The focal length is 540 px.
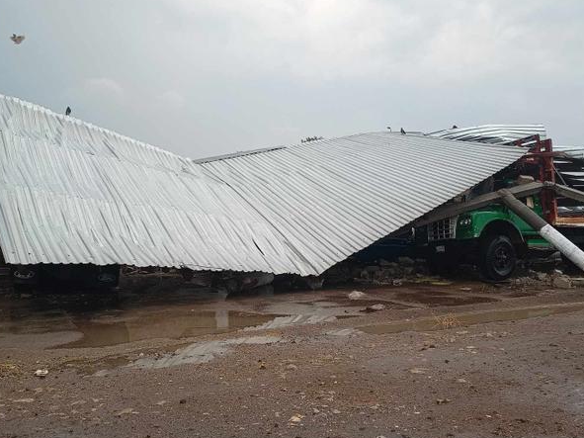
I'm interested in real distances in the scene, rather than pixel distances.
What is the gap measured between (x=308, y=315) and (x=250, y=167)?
7966mm

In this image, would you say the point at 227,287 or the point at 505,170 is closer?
the point at 227,287

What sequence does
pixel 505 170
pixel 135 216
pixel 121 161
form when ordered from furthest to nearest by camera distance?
pixel 505 170 → pixel 121 161 → pixel 135 216

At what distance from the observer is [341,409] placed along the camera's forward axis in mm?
3876

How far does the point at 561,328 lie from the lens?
6.70m

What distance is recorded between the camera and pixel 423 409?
3883 mm

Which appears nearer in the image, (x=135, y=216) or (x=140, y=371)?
(x=140, y=371)

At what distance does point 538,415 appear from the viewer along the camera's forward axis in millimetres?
3773

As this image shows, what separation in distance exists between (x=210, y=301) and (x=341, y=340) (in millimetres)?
4171

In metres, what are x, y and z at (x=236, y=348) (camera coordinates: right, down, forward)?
(-0.61, 1.43, 5.93)

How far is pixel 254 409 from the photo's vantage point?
388cm

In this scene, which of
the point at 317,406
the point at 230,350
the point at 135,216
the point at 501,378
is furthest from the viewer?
the point at 135,216

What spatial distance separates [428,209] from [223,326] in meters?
6.79

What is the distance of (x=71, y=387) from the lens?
457cm

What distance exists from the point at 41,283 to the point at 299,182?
22.9 feet

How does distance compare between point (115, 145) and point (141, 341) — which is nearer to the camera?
point (141, 341)

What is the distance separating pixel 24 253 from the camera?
24.4ft

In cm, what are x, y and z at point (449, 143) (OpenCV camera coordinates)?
(519, -248, 1788)

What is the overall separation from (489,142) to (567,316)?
1110 centimetres

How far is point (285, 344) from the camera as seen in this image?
6.10 meters

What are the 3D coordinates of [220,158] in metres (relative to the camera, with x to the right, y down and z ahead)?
(-2.20, -1.86, 16.67)

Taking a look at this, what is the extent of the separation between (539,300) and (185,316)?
6.12m

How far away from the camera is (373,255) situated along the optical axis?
1500cm
